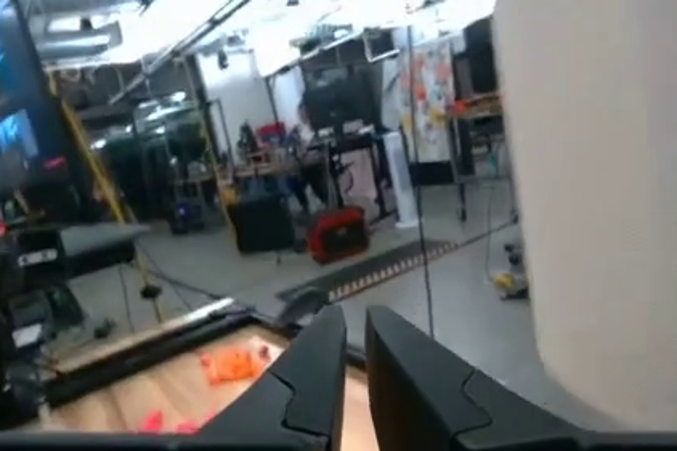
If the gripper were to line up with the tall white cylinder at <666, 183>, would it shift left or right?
right
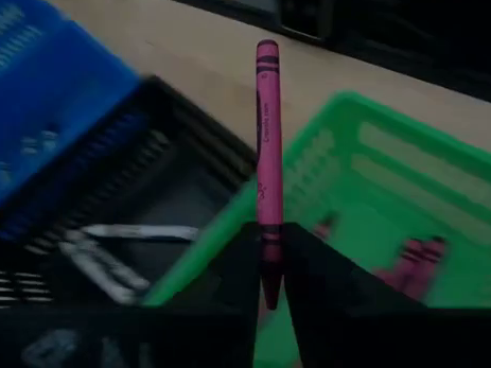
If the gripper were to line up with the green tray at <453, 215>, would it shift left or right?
right
